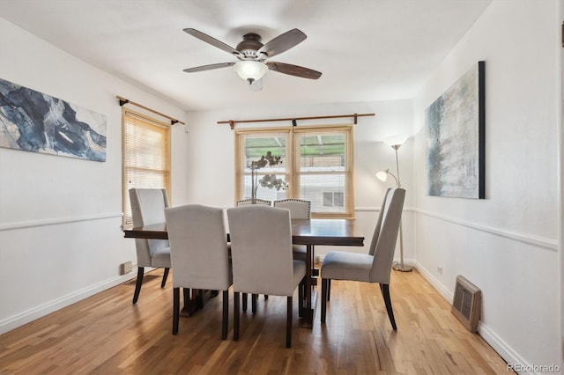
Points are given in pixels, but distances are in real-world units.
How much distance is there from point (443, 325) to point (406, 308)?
38 cm

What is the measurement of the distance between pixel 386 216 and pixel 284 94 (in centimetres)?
256

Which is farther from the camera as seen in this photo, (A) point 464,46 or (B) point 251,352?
(A) point 464,46

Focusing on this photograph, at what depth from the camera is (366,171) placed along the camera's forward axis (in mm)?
4469

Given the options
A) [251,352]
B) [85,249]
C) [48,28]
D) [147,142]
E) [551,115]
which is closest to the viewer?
[551,115]

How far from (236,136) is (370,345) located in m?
3.67

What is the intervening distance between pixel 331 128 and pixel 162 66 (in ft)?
8.26

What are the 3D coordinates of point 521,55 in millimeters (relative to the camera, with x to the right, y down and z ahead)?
(1426, -785, 1757)

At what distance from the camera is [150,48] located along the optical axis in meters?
2.74

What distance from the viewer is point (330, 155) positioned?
4617mm

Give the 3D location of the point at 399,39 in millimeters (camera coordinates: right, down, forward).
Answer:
(1034, -1305, 2592)

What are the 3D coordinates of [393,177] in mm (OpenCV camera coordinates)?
(1644, -149, 4348)

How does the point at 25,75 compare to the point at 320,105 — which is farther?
the point at 320,105

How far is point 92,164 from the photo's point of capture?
3.17 metres

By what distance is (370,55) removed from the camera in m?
2.91

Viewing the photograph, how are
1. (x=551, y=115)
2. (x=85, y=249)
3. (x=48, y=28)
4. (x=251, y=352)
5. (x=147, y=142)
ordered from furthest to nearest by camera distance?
(x=147, y=142) > (x=85, y=249) > (x=48, y=28) > (x=251, y=352) > (x=551, y=115)

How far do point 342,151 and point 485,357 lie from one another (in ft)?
10.4

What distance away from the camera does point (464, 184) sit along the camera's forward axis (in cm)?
246

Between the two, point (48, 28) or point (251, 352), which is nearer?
point (251, 352)

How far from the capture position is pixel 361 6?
211cm

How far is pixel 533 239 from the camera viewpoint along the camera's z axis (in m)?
1.62

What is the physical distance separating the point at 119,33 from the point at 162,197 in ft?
5.34

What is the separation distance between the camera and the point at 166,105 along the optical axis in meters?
4.45
